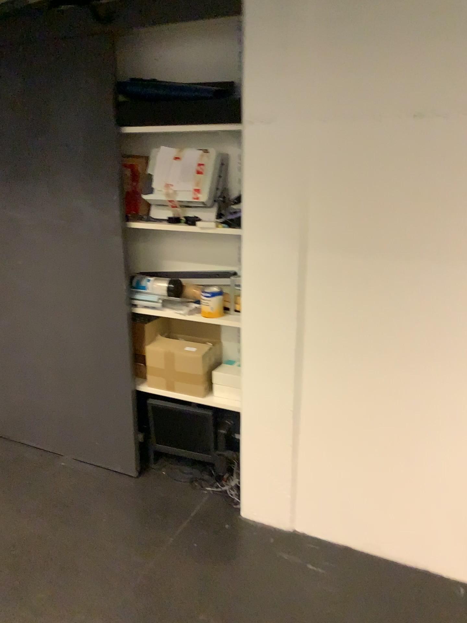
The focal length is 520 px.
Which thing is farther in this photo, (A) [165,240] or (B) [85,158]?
(A) [165,240]

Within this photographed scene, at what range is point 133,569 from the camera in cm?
201

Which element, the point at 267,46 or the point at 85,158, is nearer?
the point at 267,46

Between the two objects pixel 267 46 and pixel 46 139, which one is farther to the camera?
pixel 46 139

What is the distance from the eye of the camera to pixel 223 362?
238 cm

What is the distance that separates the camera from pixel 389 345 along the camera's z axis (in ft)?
6.04

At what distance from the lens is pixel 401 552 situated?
79.5 inches

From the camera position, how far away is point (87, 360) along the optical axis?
254 centimetres

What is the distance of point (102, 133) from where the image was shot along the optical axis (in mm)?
2178

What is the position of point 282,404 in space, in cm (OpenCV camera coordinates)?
(20, 40, 206)

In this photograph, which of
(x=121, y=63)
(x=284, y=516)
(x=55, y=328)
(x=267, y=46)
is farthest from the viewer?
(x=55, y=328)

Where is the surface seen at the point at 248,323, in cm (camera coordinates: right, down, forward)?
(6, 7, 204)

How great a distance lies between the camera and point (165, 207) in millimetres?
2256

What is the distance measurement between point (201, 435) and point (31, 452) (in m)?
1.02

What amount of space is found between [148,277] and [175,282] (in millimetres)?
174

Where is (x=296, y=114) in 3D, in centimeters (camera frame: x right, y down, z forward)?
(22, -65, 177)

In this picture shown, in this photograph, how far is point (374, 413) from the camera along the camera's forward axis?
1930 millimetres

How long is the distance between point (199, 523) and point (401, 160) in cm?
169

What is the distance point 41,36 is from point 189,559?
7.35ft

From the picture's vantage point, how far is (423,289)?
173 centimetres

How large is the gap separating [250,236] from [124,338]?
872 millimetres

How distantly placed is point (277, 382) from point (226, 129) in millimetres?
1015

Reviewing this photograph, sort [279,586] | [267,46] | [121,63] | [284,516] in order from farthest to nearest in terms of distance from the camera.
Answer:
[121,63] > [284,516] > [279,586] > [267,46]
